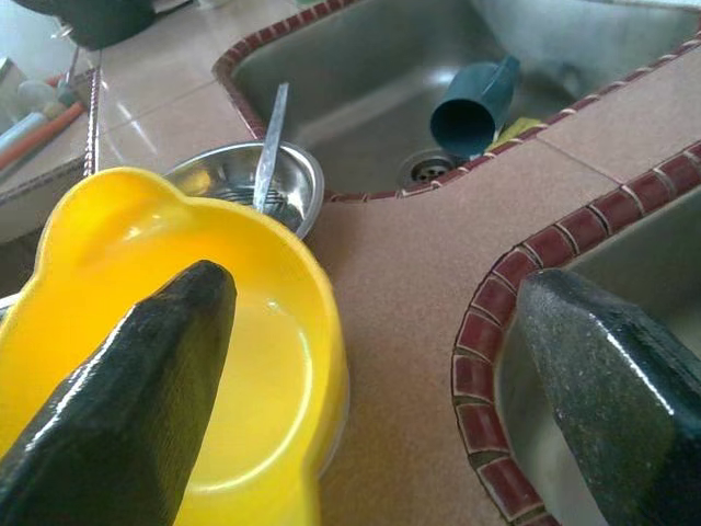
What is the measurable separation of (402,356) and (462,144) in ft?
1.30

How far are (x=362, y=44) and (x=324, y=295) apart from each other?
544 millimetres

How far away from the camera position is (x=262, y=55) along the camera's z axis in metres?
0.55

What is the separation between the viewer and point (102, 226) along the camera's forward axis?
0.16 metres

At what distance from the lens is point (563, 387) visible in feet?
0.27

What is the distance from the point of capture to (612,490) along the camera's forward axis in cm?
7.1

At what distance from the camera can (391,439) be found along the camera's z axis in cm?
16.3

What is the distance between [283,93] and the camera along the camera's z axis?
30.3 centimetres

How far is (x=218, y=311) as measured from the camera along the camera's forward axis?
0.09 m

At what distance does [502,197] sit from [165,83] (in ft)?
1.46

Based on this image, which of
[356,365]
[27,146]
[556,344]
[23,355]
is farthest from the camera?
[27,146]

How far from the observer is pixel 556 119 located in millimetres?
265

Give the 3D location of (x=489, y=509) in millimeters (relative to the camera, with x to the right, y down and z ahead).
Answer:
(45, 82, 142)

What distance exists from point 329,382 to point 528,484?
0.288 ft

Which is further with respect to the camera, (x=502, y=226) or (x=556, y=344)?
(x=502, y=226)

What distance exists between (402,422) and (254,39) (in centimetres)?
52.4

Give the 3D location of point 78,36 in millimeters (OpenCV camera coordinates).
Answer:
(-460, -369, 740)

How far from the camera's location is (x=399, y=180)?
0.54m

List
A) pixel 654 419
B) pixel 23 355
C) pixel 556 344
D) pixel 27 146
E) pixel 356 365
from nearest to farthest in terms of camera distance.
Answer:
pixel 654 419 < pixel 556 344 < pixel 23 355 < pixel 356 365 < pixel 27 146

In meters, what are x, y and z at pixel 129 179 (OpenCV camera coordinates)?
(-0.079, -0.028, 0.157)

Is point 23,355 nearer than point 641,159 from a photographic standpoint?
Yes

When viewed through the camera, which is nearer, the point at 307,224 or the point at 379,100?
the point at 307,224

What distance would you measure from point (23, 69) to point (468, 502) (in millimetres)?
1200
